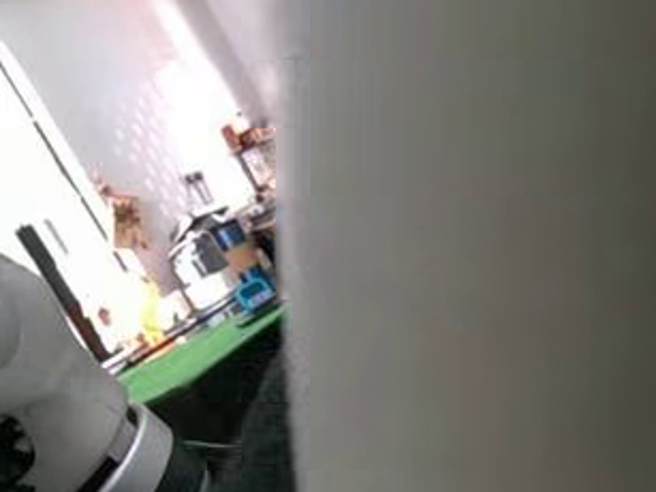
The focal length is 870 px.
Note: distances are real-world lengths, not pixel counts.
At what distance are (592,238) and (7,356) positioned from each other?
11.62 inches

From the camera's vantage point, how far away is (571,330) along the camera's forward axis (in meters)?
0.048

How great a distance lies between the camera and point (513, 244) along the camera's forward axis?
0.157 ft

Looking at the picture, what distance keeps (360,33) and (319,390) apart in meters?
0.024

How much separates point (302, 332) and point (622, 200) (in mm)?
24

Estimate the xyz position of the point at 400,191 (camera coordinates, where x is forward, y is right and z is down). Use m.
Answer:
(0.051, 0.004, -0.003)

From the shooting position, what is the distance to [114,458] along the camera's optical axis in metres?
0.342

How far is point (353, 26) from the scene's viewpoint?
50mm

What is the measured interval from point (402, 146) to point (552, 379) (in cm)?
1.6

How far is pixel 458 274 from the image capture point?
0.050 m

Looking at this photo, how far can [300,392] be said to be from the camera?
0.199 ft

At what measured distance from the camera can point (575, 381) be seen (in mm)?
49

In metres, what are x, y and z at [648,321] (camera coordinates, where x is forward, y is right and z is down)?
(0.047, 0.018, 0.004)

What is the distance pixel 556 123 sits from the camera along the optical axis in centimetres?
4.5

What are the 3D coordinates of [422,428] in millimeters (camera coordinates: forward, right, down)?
(54, 6, 12)

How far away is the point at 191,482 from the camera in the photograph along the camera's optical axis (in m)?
0.361
